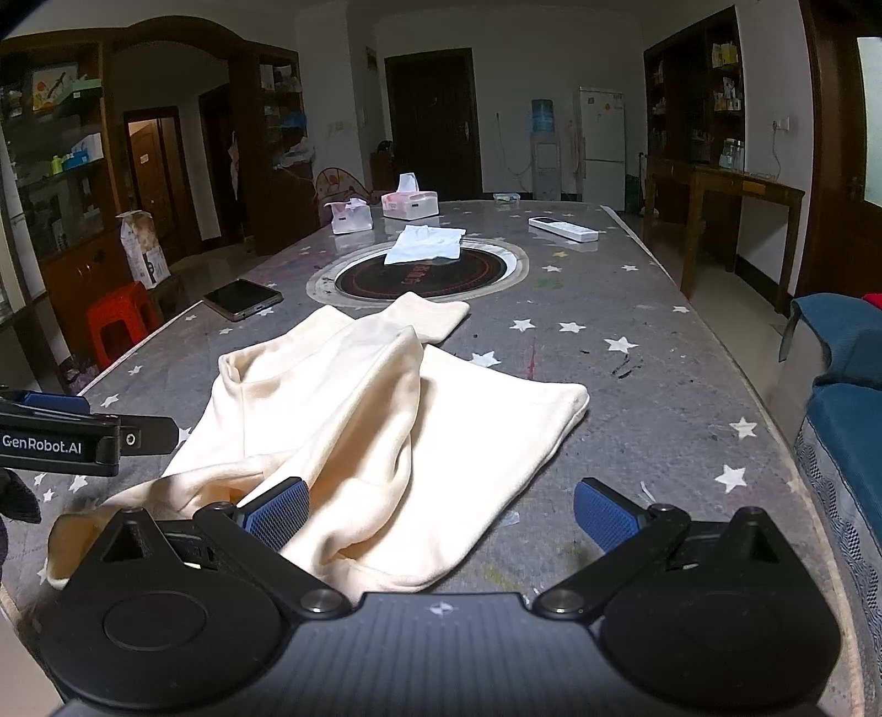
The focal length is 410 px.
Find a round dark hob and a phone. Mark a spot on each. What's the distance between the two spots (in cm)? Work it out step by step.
Round dark hob: pixel (436, 277), depth ≈ 52.5 cm
Phone: pixel (240, 299), depth ≈ 50.1 cm
Difference in the image plane ≈ 26.6 cm
Depth difference = 52.5 - 50.1 = 2.4 cm
Distance = √(difference in the image plane² + depth difference²) = √(26.6² + 2.4²) = 26.7 cm
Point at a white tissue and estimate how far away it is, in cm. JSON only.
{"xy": [418, 242], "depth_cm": 64.5}
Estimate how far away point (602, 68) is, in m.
3.335
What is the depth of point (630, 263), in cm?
51.9
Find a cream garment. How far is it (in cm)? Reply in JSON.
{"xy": [412, 444], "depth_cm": 24.2}
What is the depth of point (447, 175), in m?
4.416
